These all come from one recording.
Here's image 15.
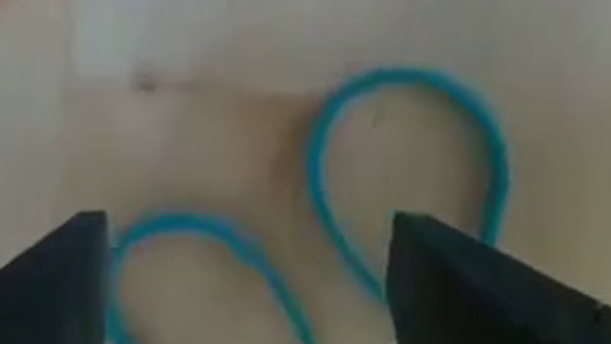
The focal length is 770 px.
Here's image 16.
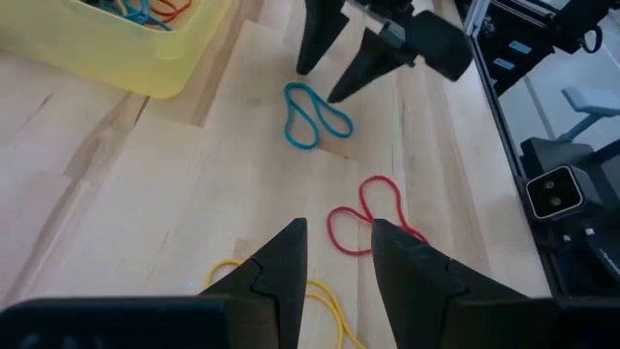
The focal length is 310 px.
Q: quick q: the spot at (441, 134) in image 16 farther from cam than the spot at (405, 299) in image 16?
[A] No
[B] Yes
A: B
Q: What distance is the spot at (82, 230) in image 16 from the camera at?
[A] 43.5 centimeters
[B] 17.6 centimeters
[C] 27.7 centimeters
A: B
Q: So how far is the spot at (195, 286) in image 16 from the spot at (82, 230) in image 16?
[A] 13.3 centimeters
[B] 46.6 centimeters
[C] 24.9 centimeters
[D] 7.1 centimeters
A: D
